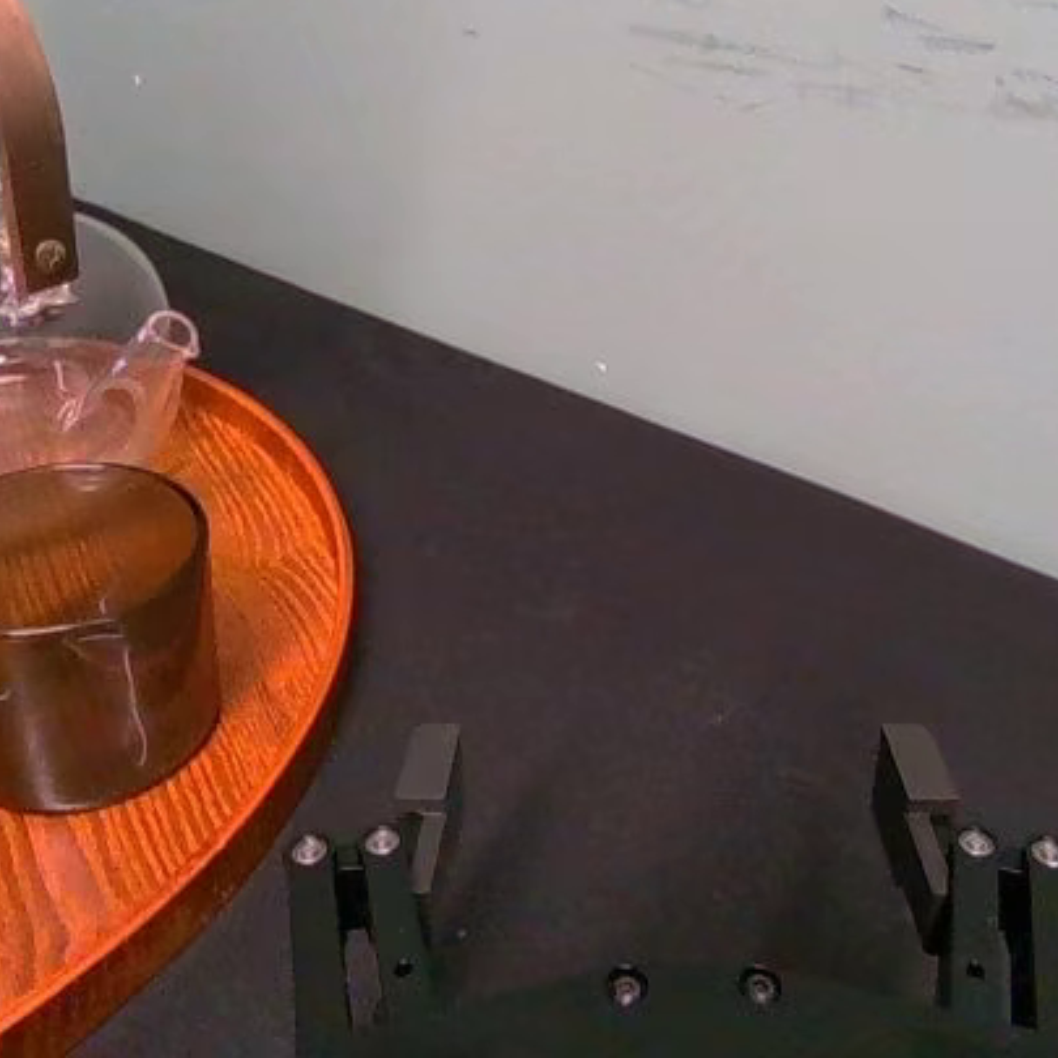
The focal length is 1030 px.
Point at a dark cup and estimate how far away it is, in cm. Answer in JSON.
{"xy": [50, 586], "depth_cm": 27.5}
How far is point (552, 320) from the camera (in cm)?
46.7
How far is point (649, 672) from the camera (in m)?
0.32
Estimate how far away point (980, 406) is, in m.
0.39
